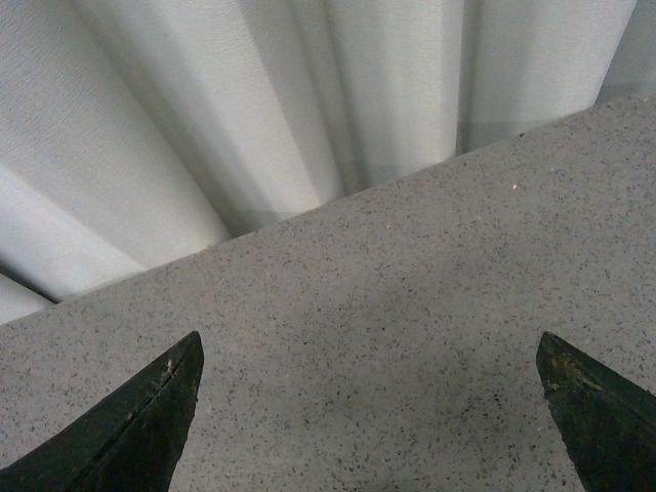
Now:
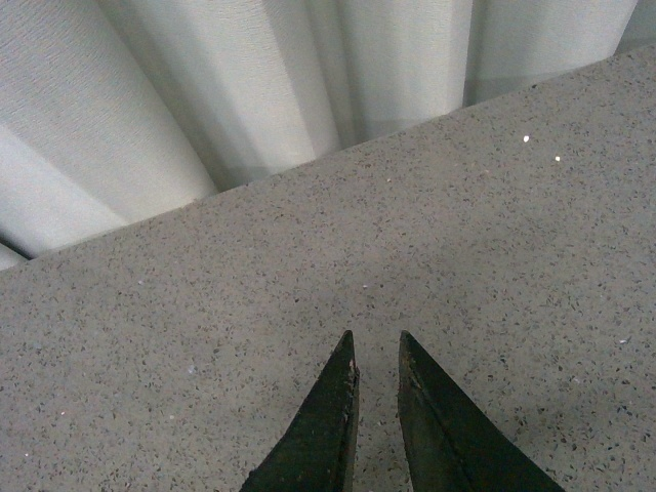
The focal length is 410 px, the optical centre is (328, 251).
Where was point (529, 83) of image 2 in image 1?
[517, 132]
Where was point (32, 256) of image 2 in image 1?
[58, 301]
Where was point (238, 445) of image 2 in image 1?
[253, 482]
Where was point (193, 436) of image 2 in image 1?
[211, 473]
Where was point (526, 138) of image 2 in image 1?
[514, 186]
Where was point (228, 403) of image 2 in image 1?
[243, 441]
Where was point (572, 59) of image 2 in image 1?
[556, 110]
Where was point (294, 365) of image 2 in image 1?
[304, 405]
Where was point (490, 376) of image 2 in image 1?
[485, 415]
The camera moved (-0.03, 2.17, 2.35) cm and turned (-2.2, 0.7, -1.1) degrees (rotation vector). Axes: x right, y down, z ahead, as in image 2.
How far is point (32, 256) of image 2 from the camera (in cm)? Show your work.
In image 1: (58, 301)
Lens distortion: small
Without the rotation = (58, 301) rotated by (2.2, -0.7, 1.1) degrees = (51, 280)
Shift in y = 280 - 256 = 24 px
Pixels from centre = 280 - 251 = 29 px
Depth = (focal length · move down - pixels from centre · move ahead) / shift = (410 · 2.17 - 29 · 2.35) / 24 = (889.7 - 68.15) / 24 = 821.55 / 24 = 34.2 cm
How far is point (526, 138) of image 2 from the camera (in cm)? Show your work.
In image 1: (514, 186)
Lens distortion: small
Without the rotation = (514, 186) rotated by (2.2, -0.7, 1.1) degrees = (511, 174)
Shift in y = 174 - 138 = 36 px
Pixels from centre = 174 - 251 = -77 px
Depth = (focal length · move down - pixels from centre · move ahead) / shift = (410 · 2.17 - (-77) · 2.35) / 36 = (889.7 - (-180.95)) / 36 = 1070.65 / 36 = 29.7 cm
